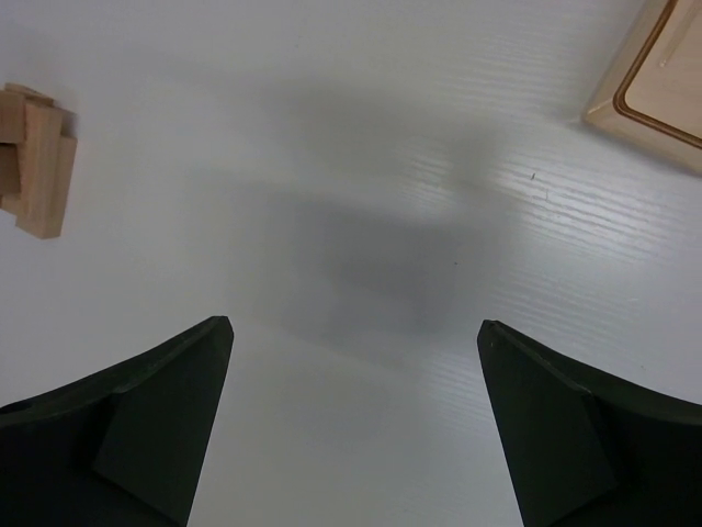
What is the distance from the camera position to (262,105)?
0.260m

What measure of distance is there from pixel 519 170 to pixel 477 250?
4.9 centimetres

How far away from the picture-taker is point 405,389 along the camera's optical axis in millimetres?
275

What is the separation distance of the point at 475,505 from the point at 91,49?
38.9cm

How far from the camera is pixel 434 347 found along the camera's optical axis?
265mm

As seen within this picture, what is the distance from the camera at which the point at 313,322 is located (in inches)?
11.04

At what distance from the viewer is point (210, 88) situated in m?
0.265

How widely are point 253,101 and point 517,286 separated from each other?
191 millimetres

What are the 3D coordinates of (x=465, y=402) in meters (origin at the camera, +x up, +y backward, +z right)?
(-0.083, -0.267, 0.066)

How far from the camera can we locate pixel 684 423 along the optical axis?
6.0cm

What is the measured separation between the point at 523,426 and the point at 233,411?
9.79 inches

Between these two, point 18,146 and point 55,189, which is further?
point 55,189

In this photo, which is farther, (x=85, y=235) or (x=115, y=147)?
(x=85, y=235)

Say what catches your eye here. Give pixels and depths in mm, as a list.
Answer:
- flat light-wood tray (655, 82): 212 mm

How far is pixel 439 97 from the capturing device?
9.30 inches

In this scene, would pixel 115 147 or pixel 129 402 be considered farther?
pixel 115 147

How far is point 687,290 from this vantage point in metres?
0.227

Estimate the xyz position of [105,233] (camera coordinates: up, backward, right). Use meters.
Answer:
(0.025, -0.304, -0.180)
